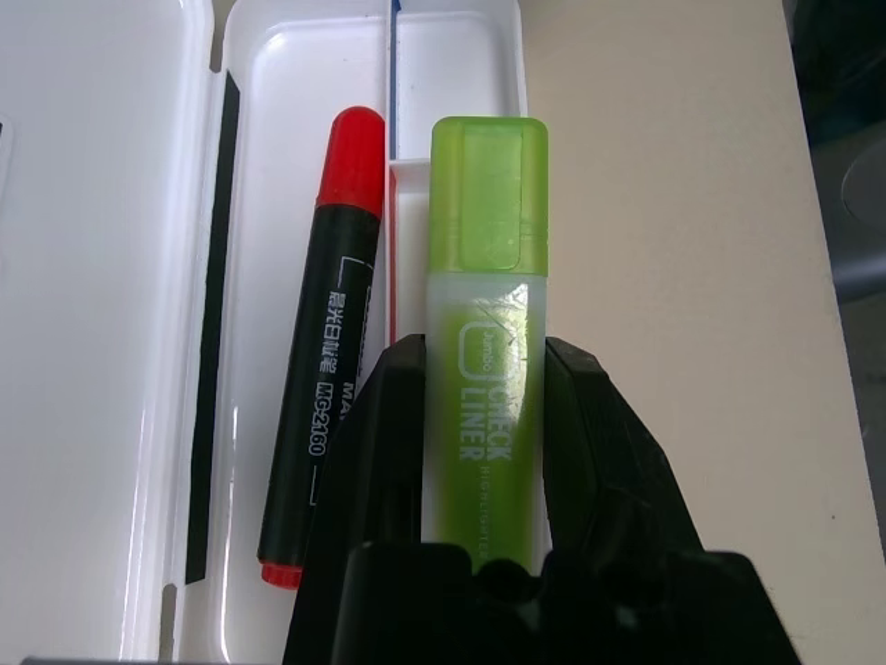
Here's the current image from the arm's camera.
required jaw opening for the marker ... 18 millimeters
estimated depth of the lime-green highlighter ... 108 millimeters
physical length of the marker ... 126 millimeters
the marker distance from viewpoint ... 132 millimeters
